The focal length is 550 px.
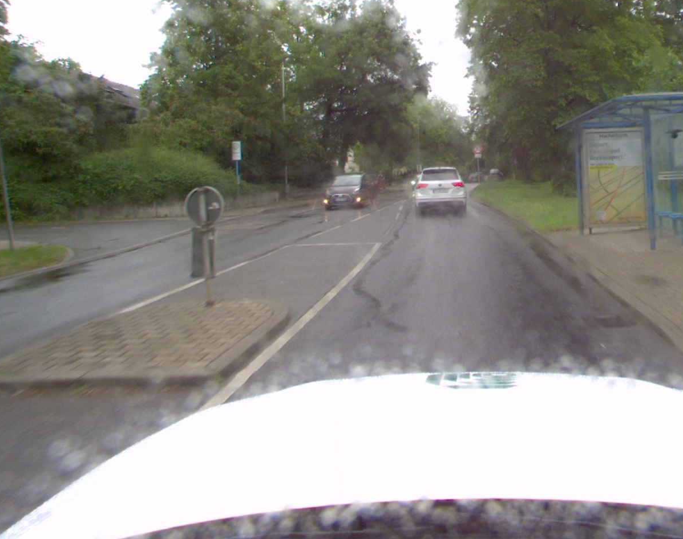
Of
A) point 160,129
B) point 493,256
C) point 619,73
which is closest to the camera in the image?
point 493,256

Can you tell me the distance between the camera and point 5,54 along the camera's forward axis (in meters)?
10.1

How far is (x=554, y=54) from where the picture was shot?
2057cm

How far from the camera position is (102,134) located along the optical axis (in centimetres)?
2610

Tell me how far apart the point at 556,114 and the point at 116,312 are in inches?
790

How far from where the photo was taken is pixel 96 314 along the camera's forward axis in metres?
6.94

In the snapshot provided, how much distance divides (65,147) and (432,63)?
29980 millimetres

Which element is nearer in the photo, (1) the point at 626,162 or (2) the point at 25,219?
(1) the point at 626,162

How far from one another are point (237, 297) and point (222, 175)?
2191 cm

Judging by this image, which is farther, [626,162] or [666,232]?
[626,162]

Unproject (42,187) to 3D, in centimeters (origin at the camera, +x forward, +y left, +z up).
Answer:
(2219, 1023, 308)

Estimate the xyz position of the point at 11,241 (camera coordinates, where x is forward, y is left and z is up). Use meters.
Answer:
(13.22, 6.54, 0.73)

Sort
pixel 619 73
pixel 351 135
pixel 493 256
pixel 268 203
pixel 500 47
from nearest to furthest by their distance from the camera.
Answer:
pixel 493 256 → pixel 500 47 → pixel 619 73 → pixel 268 203 → pixel 351 135

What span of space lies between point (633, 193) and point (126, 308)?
899 cm

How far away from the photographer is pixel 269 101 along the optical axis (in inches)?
1294

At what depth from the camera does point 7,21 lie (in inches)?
382

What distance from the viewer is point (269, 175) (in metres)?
39.0

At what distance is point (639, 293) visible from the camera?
5.57 meters

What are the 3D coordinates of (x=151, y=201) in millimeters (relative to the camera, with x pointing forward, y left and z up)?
(23963, 7210, 2801)

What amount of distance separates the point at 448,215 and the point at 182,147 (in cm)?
1469

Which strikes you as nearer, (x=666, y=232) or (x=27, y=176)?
(x=666, y=232)

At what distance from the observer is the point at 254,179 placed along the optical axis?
33724 millimetres

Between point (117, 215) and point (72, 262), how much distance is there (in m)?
12.1
